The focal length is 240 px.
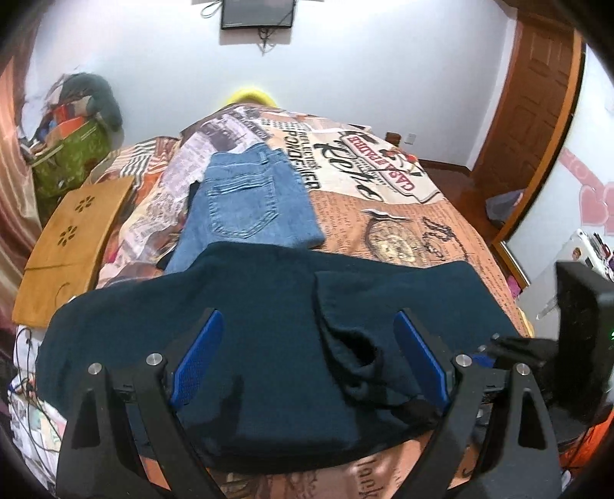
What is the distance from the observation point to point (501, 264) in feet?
3.74

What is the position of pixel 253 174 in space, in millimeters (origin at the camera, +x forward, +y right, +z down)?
(422, -103, -137)

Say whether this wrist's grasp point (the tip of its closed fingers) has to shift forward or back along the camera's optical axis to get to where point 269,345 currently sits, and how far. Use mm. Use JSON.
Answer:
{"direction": "forward", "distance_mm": 83}

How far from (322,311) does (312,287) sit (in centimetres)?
3.4

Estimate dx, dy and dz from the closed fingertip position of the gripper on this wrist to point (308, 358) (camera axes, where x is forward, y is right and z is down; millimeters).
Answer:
(75, 0, 70)

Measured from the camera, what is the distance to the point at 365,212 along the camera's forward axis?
394 millimetres

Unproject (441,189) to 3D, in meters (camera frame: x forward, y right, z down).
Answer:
(1.675, 1.090, -0.472)

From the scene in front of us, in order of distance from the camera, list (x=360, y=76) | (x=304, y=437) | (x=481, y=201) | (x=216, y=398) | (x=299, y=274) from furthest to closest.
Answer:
(x=481, y=201)
(x=360, y=76)
(x=299, y=274)
(x=216, y=398)
(x=304, y=437)

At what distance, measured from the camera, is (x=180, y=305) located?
233 mm

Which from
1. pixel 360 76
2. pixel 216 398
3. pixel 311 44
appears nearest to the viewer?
pixel 216 398

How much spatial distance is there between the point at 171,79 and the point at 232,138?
102.0 centimetres

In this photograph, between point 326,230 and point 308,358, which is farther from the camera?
point 326,230

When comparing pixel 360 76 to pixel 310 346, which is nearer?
pixel 310 346

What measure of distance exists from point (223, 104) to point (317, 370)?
1.53m

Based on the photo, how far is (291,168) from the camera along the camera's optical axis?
16.54 inches

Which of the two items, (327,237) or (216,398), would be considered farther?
(327,237)

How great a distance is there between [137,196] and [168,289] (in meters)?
0.59

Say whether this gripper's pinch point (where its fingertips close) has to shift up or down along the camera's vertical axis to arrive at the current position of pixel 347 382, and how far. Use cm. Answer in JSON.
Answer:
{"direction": "down", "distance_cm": 8.7}

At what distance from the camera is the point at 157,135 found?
120.6 centimetres

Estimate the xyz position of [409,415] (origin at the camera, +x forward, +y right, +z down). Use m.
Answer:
(0.122, 0.070, 0.117)

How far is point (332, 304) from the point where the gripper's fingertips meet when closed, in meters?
0.10

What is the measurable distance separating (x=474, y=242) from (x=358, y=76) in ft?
4.56

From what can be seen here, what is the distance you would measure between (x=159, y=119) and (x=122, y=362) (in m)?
1.54

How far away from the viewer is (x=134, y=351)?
0.647 ft

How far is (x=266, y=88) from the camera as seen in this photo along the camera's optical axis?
1203mm

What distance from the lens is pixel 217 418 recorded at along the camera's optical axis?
16.0 cm

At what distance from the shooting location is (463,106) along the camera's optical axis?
4.831ft
